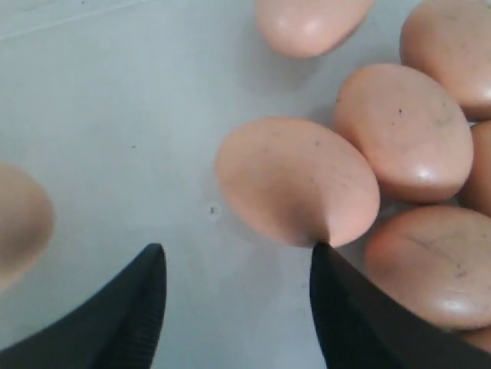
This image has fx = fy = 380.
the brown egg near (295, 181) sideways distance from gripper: Right: 0.016 m.
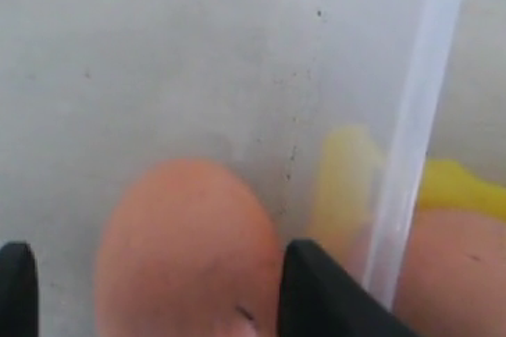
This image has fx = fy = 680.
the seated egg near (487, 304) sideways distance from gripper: Right: 0.056 m.
